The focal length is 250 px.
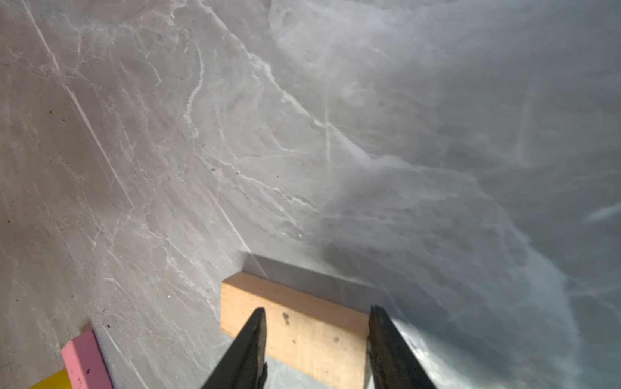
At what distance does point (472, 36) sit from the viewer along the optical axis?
80mm

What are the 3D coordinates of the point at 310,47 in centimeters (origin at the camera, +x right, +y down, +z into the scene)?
(0.0, -6.1, 10.8)

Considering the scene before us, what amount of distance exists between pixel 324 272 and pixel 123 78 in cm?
18.8

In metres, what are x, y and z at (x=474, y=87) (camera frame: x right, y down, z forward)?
(0.056, -0.034, 0.081)

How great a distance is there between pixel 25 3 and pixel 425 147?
39.4cm

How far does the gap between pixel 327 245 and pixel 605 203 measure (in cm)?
9.2

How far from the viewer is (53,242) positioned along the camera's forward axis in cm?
26.3

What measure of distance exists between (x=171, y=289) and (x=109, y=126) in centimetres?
12.4

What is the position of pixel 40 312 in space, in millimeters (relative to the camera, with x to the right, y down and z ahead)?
(-300, 122, 298)

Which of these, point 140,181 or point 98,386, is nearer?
point 140,181

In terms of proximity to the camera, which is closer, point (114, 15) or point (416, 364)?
point (416, 364)

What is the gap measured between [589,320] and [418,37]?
10.0 cm

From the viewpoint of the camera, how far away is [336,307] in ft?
0.37

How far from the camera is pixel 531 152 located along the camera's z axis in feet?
0.25

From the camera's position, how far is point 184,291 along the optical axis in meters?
0.17

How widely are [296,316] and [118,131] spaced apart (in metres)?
0.18

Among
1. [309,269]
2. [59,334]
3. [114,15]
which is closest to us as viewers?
[309,269]

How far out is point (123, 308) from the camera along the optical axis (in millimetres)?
208

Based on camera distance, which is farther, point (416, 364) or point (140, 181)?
point (140, 181)

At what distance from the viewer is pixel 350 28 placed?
9.9cm

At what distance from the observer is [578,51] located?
6.8cm

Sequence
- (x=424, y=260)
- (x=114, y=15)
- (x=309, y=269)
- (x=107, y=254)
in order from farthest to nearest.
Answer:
(x=107, y=254) → (x=114, y=15) → (x=309, y=269) → (x=424, y=260)

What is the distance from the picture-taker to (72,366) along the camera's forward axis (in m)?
0.23
